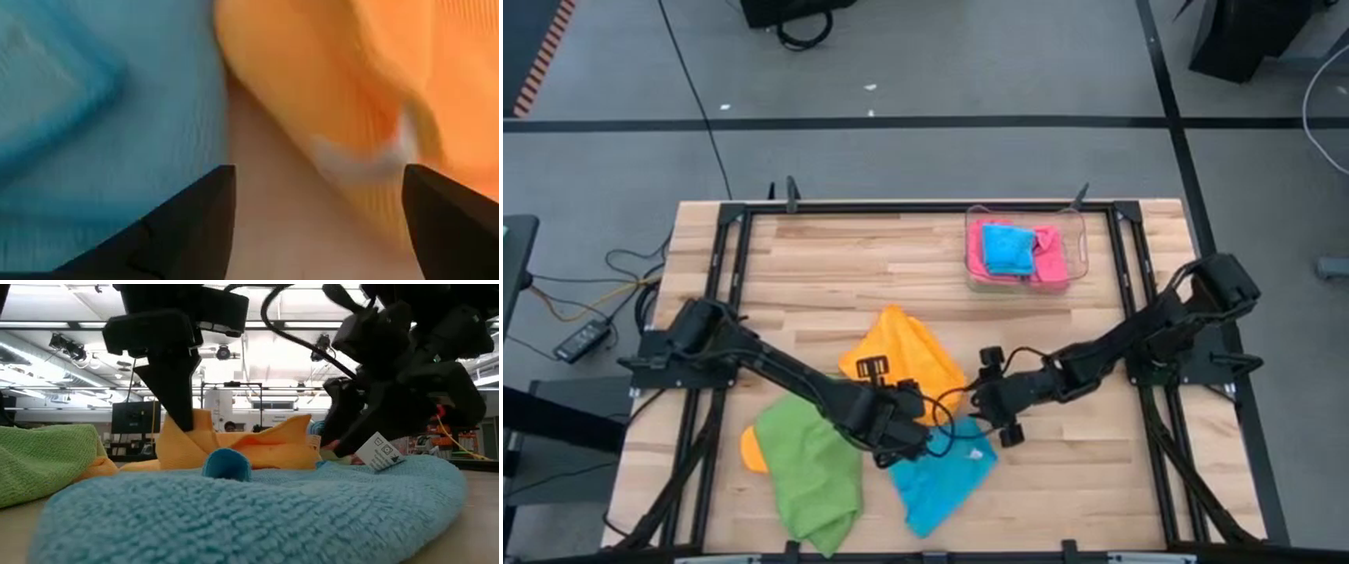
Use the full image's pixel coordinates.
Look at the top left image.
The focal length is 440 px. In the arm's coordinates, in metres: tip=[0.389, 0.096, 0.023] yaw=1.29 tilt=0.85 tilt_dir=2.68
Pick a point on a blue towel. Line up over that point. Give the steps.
Blue towel: pixel (7, 38)
Spot straight below the gripper: (296, 214)
Offset right in the picture ≈ -0.090 m
Offset up in the picture ≈ 0.041 m
Picture right, in the arm's axes = (cos(yaw), sin(yaw)) = (cos(1.29), sin(1.29)) = (0.277, 0.961)
Picture up, in the arm's axes = (-sin(yaw), cos(yaw)) = (-0.961, 0.277)
Move = offset right × picture right + offset up × picture up = -0.090 × (0.277, 0.961) + 0.041 × (-0.961, 0.277) = (-0.064, -0.075) m
New position = tip + move = (0.389, 0.096) + (-0.064, -0.075) = (0.325, 0.021) m
Length of the move = √((-0.064)² + (-0.075)²) = 0.099 m
Already lined up (within 0.02 m)? 0.099 ≥ 0.02, so no
